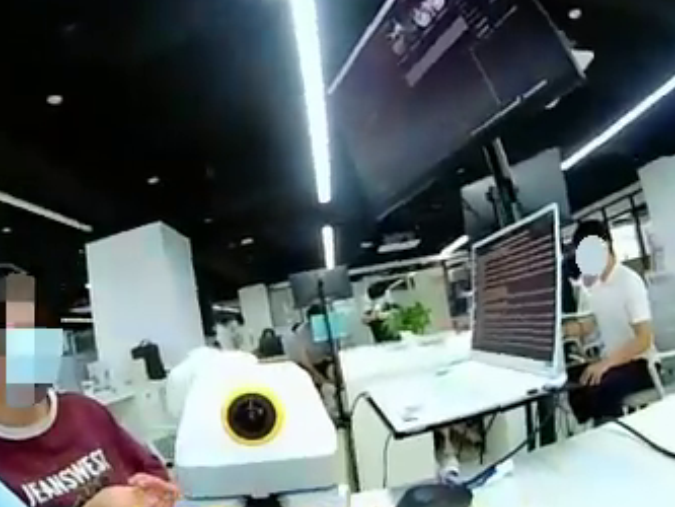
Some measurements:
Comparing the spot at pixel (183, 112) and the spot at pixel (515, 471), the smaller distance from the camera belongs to the spot at pixel (515, 471).
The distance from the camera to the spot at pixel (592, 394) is 182 cm.
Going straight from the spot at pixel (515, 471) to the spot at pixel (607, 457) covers 14 cm.
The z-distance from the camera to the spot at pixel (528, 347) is 60 cm.
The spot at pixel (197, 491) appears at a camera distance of 17 cm.
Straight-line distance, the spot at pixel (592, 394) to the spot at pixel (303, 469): 220 cm.
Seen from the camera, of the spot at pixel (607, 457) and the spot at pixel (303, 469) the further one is the spot at pixel (607, 457).
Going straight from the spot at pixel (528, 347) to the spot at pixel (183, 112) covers 299 cm.
